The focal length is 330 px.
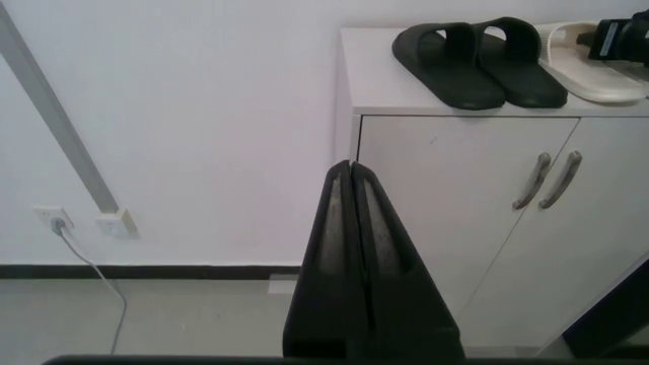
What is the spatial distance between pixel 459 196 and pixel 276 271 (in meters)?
0.743

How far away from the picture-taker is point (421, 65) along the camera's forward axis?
41.8 centimetres

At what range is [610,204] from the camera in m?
0.494

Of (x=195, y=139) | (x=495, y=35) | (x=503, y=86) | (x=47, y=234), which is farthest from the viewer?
(x=47, y=234)

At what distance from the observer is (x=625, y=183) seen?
1.528 feet

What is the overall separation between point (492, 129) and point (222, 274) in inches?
36.47

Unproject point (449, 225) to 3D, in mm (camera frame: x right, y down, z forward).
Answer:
(195, 58, 507)

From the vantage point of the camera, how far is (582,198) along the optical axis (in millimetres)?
483

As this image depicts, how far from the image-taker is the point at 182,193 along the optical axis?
0.844 meters

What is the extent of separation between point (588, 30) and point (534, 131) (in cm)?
19.3

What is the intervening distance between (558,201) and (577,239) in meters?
0.122

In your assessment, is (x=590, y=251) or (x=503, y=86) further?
(x=590, y=251)

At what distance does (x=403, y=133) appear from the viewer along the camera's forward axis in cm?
38.9

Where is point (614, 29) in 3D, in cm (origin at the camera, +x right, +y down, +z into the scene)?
(36.1, -19.6, 40.5)

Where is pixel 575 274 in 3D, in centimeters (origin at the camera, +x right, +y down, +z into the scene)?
(47.6, 16.3, 61.4)

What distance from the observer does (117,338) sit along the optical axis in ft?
3.120

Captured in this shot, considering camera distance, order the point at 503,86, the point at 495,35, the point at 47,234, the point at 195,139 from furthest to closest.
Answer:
the point at 47,234
the point at 195,139
the point at 495,35
the point at 503,86

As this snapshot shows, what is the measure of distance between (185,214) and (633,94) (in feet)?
3.006

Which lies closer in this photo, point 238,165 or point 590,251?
point 590,251

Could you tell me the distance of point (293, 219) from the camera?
0.920 m

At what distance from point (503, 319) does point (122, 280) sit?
1.107 m

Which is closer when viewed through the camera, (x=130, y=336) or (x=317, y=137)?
(x=317, y=137)

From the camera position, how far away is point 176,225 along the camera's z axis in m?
0.924
